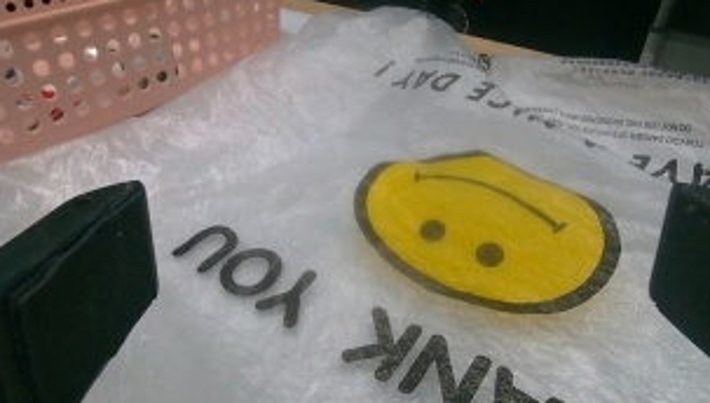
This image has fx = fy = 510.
[request] Please determine how far apart the surface at [15, 165] and the surface at [671, 10] are. Round it.
[reply] 163 centimetres
[request] Could you work out the distance between the surface at [570, 289] and the surface at [530, 371]? Round it.
[reply] 5 centimetres
[request] Is the surface at [15, 165] more in the foreground than the surface at [570, 289]?
[reply] no
[request] How far is the surface at [233, 94] from me, looking through this camera? Round it.
[reply] 36 centimetres
[request] what is distance of the surface at [530, 371] to the camera
Round it.
[reply] 19 centimetres
[request] Estimate the distance from the camera to the surface at [650, 385]. Round it.
[reply] 18 centimetres
